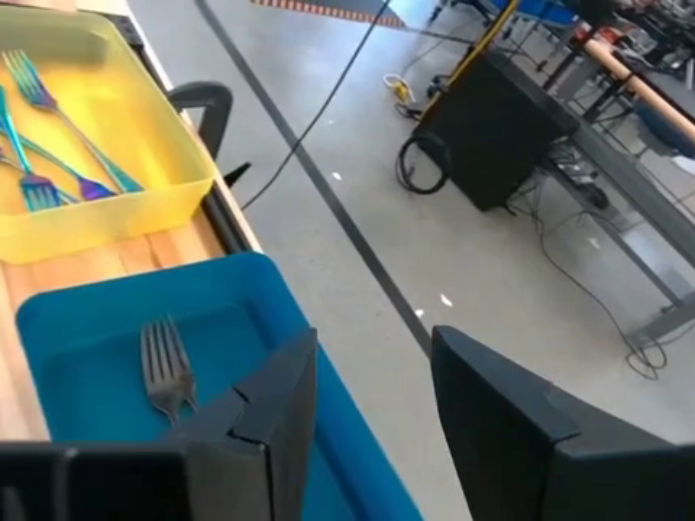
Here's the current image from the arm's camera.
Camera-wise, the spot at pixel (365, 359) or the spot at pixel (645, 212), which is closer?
The spot at pixel (365, 359).
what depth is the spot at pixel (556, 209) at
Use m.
~2.79 metres.
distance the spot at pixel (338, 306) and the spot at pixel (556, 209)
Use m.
~1.79 metres.
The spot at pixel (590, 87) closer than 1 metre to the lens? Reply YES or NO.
NO.
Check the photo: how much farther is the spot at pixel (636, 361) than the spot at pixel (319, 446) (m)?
~1.85 metres.
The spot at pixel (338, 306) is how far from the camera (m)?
~1.61 metres.
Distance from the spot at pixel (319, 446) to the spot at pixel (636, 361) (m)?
~2.33 metres.
